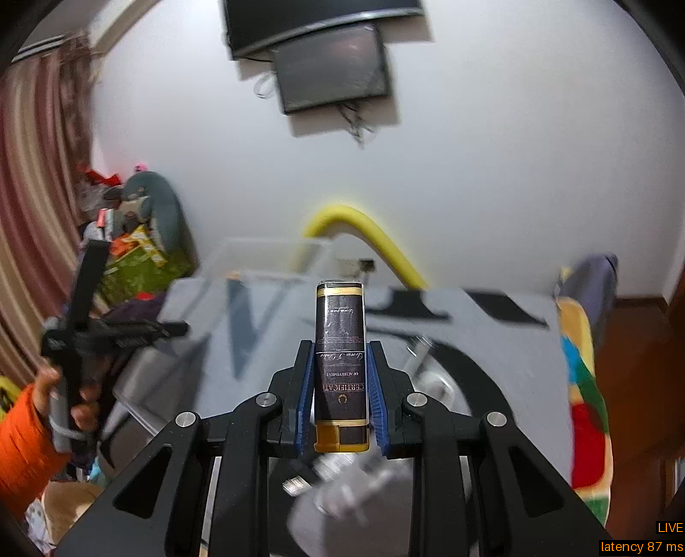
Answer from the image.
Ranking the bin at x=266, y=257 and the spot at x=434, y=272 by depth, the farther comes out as the spot at x=434, y=272.
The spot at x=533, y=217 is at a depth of 84 cm.
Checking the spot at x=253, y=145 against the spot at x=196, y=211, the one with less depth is the spot at x=253, y=145.
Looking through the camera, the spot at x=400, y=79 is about 70 cm away.
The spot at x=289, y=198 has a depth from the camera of 110 cm.
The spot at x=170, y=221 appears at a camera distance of 114 cm.
